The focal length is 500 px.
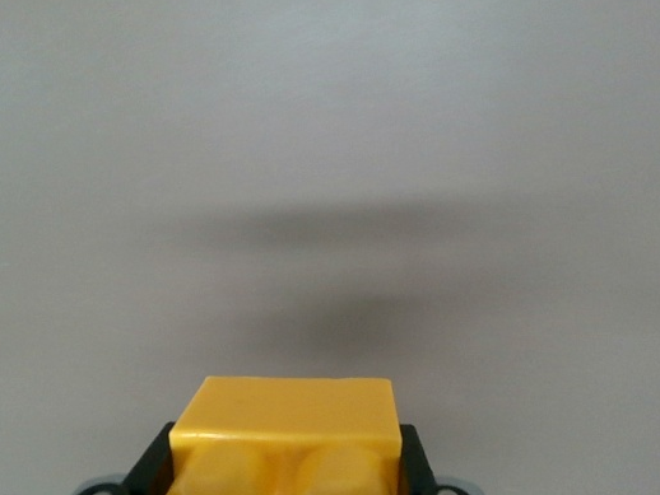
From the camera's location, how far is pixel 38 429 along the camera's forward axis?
1.409 ft

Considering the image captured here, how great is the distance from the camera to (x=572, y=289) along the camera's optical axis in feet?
1.223

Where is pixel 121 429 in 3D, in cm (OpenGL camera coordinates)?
(-18.3, -16.0, -42.4)

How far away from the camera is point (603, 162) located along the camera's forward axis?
0.348m

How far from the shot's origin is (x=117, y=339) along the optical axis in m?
0.401

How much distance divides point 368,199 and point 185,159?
13.7cm

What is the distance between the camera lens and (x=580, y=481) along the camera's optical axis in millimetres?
418

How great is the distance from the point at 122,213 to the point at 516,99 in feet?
0.973

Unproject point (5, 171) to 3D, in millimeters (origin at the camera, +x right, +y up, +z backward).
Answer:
(-247, 58, -370)

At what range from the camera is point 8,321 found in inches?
15.84

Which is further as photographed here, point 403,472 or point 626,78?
point 626,78

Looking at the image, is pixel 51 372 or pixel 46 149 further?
pixel 51 372

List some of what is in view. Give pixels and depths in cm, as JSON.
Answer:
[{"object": "yellow block", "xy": [286, 462], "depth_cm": 12.7}]

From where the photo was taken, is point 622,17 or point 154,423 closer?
point 622,17

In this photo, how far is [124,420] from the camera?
16.61 inches

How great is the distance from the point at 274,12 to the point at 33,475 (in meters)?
0.452

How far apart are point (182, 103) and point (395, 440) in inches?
11.67

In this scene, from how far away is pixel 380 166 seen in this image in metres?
0.356
